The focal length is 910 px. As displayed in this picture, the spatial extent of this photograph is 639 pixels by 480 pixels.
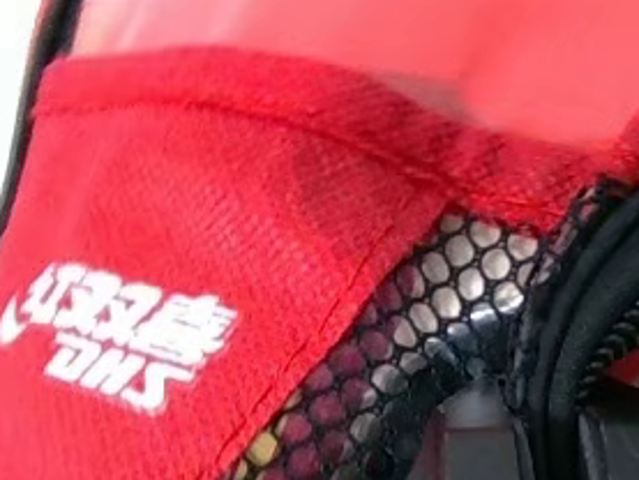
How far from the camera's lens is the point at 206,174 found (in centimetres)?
11.5

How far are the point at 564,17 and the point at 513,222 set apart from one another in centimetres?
3.4

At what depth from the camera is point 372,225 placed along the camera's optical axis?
0.335ft

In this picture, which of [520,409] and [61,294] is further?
[61,294]

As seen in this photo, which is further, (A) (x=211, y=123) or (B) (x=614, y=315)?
(A) (x=211, y=123)

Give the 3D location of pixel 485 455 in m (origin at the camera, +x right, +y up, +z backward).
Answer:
(0.013, -0.018, -0.072)

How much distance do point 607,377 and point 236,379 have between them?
0.04 metres

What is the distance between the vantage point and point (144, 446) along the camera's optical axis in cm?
9.8

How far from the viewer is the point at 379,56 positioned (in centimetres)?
12.2

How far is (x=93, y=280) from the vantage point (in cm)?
11.6

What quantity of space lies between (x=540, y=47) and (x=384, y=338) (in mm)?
43

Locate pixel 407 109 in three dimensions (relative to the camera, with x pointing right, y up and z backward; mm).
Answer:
(10, 15, -109)

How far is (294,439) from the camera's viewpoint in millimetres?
94

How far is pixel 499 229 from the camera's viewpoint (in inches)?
3.79

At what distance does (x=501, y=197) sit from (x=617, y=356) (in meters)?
0.02

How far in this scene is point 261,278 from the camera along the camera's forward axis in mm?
104

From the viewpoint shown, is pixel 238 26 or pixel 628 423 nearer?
pixel 628 423

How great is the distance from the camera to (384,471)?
9.2cm

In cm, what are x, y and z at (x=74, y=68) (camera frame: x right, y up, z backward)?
(-3.6, 2.5, -14.3)
